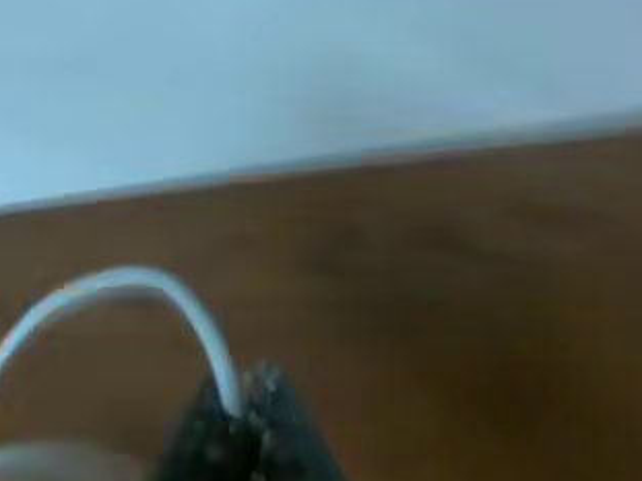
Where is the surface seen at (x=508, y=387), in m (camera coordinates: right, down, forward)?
(0.116, 0.091, 0.450)

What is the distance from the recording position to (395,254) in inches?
20.07

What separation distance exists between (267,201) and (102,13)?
200mm

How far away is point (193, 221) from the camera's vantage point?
0.533m

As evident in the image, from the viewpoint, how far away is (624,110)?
56.3 cm

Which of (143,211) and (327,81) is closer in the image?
(327,81)

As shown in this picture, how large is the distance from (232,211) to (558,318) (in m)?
0.248

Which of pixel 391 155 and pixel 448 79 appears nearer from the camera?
pixel 448 79

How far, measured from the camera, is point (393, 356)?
463 millimetres

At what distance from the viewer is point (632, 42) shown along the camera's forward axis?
19.93 inches

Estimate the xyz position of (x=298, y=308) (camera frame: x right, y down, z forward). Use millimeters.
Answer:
(-18, 48, 486)

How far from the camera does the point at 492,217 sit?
52.5 cm

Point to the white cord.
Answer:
[129, 277]

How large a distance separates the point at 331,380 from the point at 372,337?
4.2 centimetres

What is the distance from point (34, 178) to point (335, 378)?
0.943ft

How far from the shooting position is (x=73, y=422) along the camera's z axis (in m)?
0.445

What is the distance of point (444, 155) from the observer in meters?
0.562
